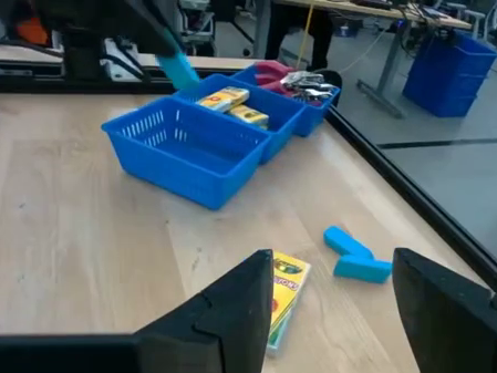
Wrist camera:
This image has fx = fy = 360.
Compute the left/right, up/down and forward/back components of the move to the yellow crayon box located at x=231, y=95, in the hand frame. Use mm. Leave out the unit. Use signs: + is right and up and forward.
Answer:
-106, +18, +425
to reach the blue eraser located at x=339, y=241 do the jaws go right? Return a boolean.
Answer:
true
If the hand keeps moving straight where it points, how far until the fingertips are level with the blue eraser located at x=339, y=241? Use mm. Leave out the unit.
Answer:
238
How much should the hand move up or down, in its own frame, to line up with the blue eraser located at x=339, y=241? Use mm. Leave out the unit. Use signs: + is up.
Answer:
-116
